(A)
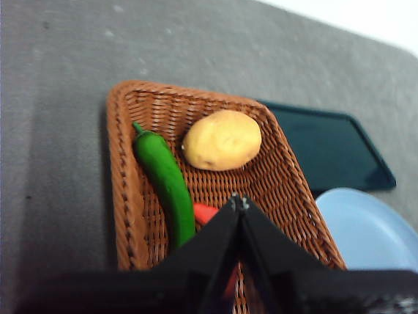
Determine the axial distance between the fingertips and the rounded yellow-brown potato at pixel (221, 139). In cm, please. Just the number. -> 20.6
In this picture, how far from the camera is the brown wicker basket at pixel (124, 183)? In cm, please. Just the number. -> 26.1
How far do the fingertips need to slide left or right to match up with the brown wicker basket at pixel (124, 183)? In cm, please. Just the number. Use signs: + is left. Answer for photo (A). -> 9.1
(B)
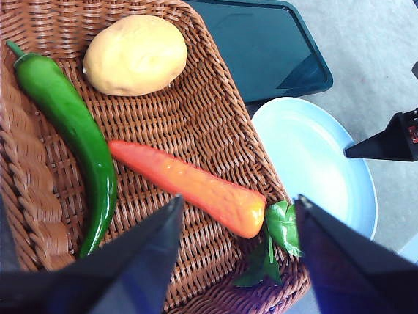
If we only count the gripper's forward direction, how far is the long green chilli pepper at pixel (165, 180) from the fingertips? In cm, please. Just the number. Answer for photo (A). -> 16.9
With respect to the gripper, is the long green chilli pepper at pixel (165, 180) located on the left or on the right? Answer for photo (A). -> left
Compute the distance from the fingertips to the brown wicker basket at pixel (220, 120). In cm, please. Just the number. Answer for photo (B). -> 20.3
